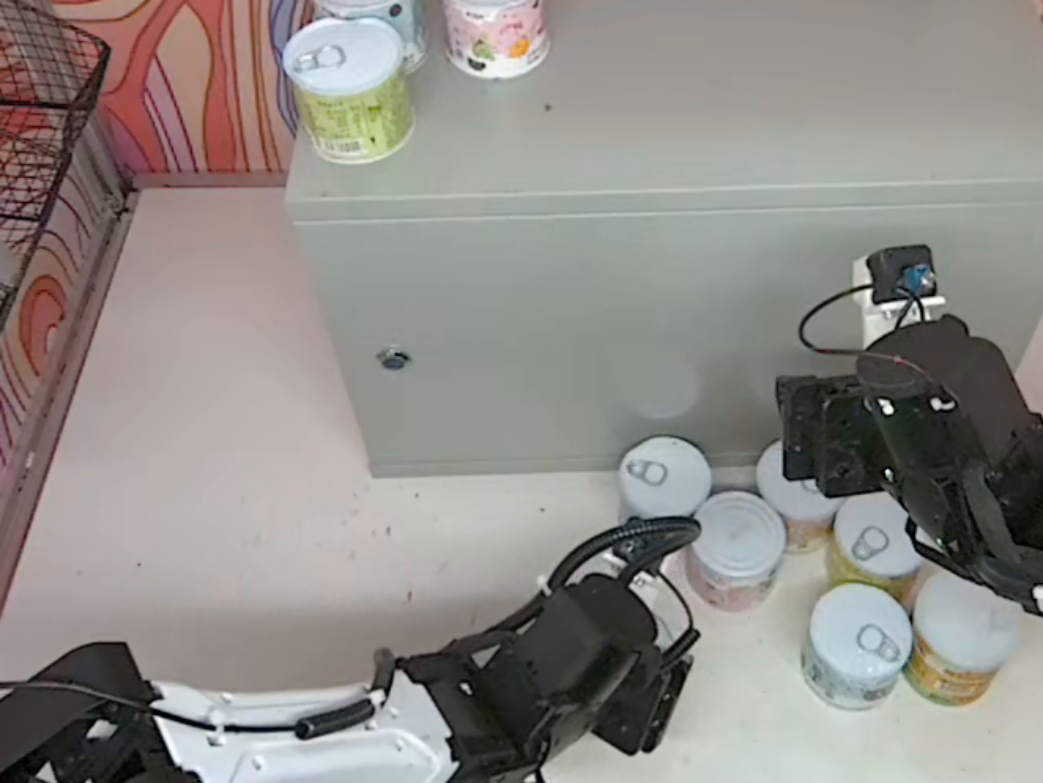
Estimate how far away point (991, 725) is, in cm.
87.7
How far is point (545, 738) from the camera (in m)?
0.68
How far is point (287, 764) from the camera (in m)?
0.51
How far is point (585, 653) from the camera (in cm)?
65.3
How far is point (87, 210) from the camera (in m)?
1.24
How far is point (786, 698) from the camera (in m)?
0.89
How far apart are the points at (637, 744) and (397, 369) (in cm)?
31.8
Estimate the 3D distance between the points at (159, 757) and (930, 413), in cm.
36.9
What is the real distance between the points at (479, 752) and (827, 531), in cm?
39.2
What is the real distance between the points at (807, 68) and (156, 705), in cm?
57.3
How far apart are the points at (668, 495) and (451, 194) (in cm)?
33.2
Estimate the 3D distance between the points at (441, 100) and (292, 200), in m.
0.15
